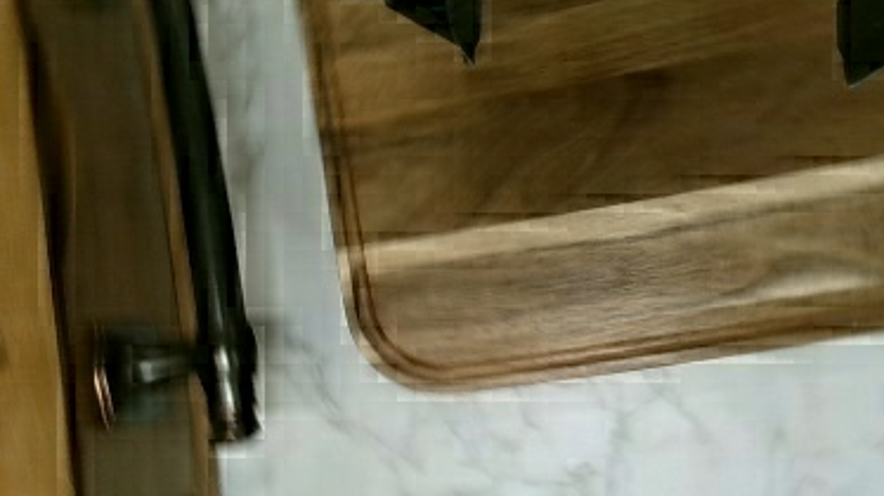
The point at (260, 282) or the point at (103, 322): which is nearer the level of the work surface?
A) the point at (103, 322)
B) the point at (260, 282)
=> B) the point at (260, 282)
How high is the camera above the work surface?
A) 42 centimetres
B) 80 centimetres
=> A) 42 centimetres
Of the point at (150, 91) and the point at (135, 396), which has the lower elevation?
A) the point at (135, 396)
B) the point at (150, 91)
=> B) the point at (150, 91)
